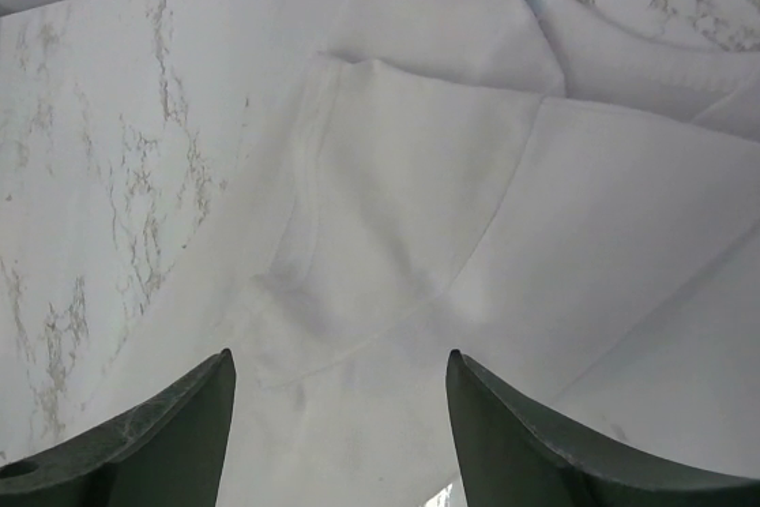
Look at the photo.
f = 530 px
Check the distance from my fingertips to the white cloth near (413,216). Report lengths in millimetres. 113 millimetres
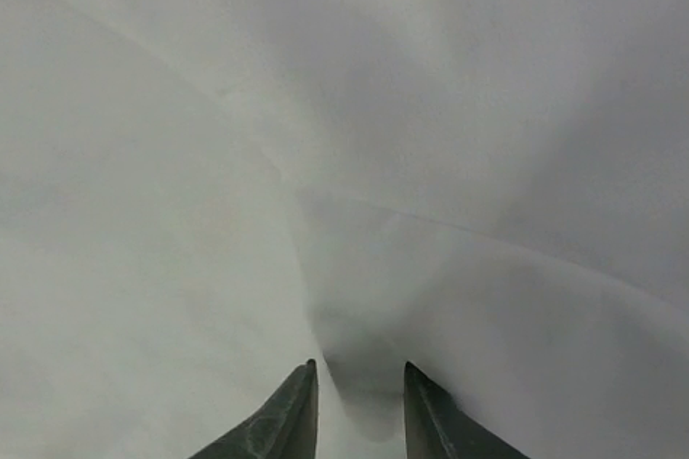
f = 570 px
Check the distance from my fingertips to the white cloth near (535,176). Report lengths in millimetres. 67 millimetres
